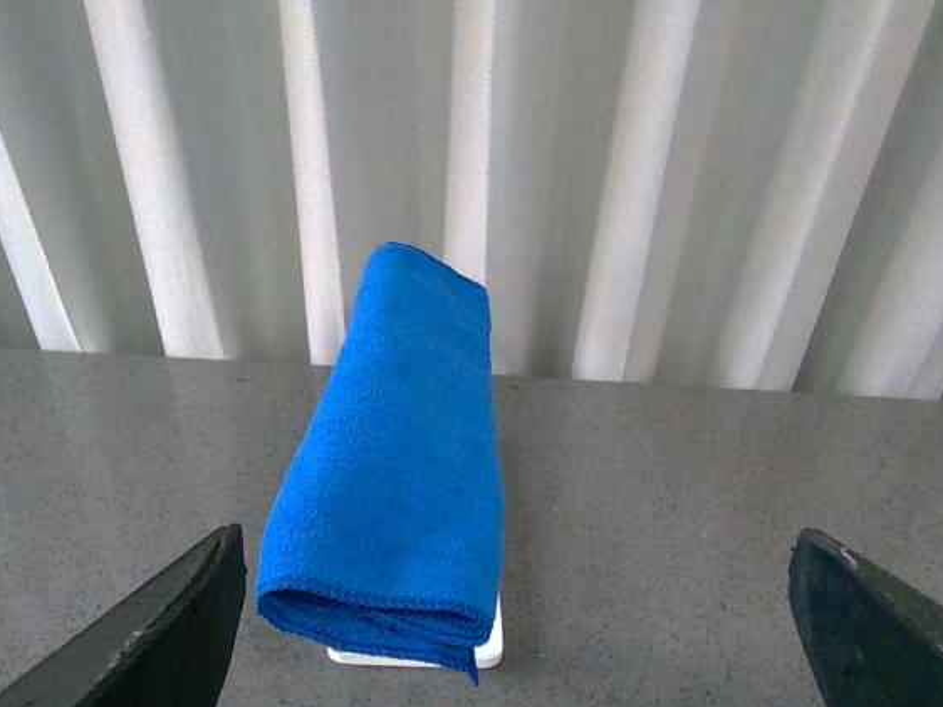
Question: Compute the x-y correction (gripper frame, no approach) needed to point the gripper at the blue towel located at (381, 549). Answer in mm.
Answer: You'd move 38 mm left and 127 mm down.

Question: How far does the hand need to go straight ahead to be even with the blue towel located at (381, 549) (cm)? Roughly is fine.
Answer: It's 14 cm.

